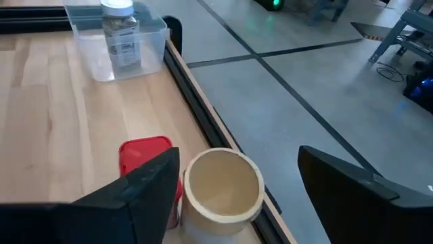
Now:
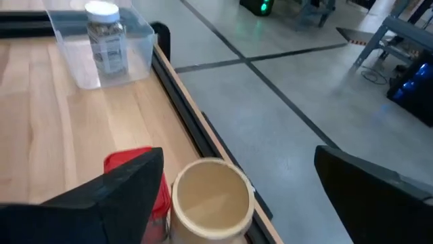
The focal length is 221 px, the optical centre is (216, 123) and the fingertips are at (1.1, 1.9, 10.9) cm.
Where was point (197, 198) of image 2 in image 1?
[208, 185]
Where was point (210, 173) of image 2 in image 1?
[220, 161]
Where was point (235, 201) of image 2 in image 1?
[245, 190]
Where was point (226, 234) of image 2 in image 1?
[236, 219]
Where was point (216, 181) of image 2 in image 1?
[228, 169]
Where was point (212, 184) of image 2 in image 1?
[223, 172]
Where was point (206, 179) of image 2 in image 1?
[218, 168]
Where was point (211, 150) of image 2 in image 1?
[222, 142]
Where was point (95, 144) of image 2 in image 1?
[109, 135]
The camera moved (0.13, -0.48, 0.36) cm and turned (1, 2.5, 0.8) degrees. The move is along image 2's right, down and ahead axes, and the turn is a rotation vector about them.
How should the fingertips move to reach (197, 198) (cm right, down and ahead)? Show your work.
Same point in image 1: (208, 185)
Lens distortion: small
Without the rotation = (208, 185) rotated by (-1, -2.5, -0.8) degrees = (199, 190)
Shift in y = 190 - 198 = -8 px, too small to triangulate
Depth by eye: about 15.2 cm
Right of the camera = (x - centre x) * depth / focal length = (197 - 216) * 15.2 / 221 = -1.3 cm
Down from the camera = (y - centre y) * depth / focal length = (198 - 123) * 15.2 / 221 = 5.2 cm
Offset = (right, down, depth) - fingertips = (-1.3, 5.2, 15.2) - (1.1, 1.9, 10.9) = (-2.4, 3.3, 4.3) cm
Between the fingers? no
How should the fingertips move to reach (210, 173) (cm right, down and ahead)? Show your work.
Same point in image 1: (220, 161)
Lens distortion: small
Without the rotation = (220, 161) rotated by (-1, -2.5, -0.8) degrees = (211, 165)
Shift in y = 165 - 173 = -8 px, too small to triangulate
Depth by eye: about 16.5 cm
Right of the camera = (x - centre x) * depth / focal length = (210 - 216) * 16.5 / 221 = -0.4 cm
Down from the camera = (y - centre y) * depth / focal length = (173 - 123) * 16.5 / 221 = 3.7 cm
Offset = (right, down, depth) - fingertips = (-0.4, 3.7, 16.5) - (1.1, 1.9, 10.9) = (-1.5, 1.8, 5.6) cm
Between the fingers? no
